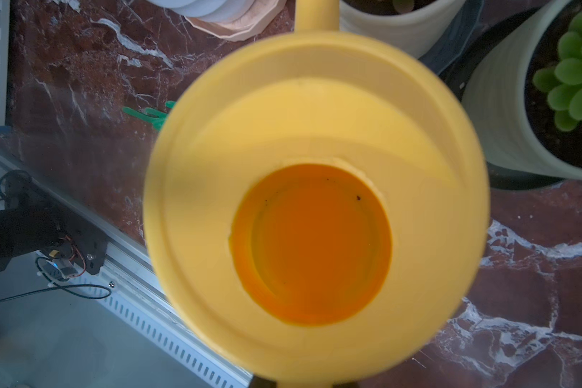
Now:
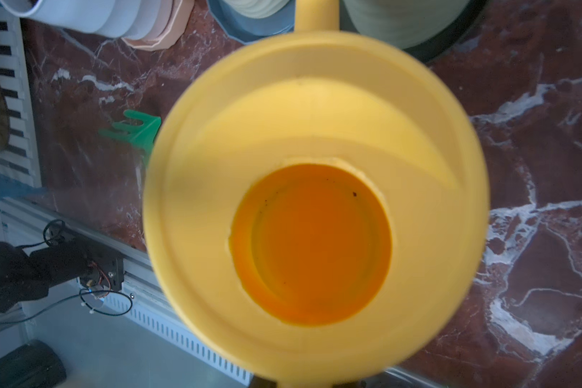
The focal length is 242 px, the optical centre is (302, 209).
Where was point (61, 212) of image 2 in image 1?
[27, 163]
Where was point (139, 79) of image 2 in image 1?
[184, 58]
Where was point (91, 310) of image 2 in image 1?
[50, 284]
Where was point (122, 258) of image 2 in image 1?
[107, 241]
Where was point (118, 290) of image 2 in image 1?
[95, 274]
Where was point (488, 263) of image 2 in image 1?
[497, 361]
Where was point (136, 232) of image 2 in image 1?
[133, 221]
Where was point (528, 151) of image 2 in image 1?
[564, 287]
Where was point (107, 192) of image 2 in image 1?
[104, 165]
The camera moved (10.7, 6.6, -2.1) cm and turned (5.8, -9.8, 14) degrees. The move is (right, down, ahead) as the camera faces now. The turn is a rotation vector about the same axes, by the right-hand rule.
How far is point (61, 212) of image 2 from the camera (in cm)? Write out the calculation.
Same point in image 1: (27, 163)
Lens distortion: small
Without the rotation = (27, 163) rotated by (-5.8, 9.8, -14) degrees = (107, 246)
Disparity in x = 107 − 61 = 46 px
Pixels from centre = 107 − 302 = -195 px
Depth = (focal length × move right − pixels from centre × move ahead) / disparity = (242 × 10.7 − (-195) × (-2.1)) / 46 = (2589.4 − 409.5) / 46 = 2179.9 / 46 = 47.4 cm
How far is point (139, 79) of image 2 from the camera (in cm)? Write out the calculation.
Same point in image 1: (184, 58)
Lens distortion: small, but non-square pixels can throw off triangulation
Depth ≈ 33.1 cm
